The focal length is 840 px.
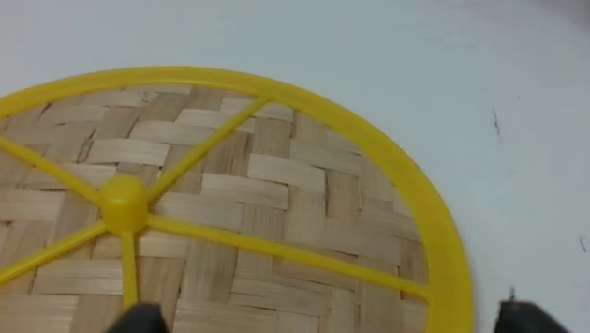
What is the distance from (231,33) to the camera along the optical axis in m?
0.400

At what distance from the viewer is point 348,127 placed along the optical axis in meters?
0.332

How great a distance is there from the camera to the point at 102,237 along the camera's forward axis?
10.44 inches

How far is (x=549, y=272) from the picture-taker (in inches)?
11.76

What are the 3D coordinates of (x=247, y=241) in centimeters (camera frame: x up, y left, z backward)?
(-2.4, 1.5, -26.8)

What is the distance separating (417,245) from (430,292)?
0.065 ft

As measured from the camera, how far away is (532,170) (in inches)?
13.28

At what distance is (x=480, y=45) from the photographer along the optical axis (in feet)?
1.309

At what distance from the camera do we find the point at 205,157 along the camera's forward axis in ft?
0.986

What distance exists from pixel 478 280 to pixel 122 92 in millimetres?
157

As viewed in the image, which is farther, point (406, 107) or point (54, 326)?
point (406, 107)

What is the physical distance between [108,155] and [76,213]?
0.031 meters

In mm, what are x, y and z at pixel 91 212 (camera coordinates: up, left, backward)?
(-15, 65, -273)

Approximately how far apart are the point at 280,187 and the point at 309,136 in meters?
0.035

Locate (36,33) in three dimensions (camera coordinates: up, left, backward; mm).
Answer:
(62, 120, -394)

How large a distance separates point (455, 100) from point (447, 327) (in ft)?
0.437

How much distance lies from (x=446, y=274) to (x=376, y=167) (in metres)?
0.053

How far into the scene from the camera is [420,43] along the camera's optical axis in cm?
39.9

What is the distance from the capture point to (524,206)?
32.2 centimetres

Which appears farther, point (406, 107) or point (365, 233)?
point (406, 107)

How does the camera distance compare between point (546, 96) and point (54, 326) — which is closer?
point (54, 326)
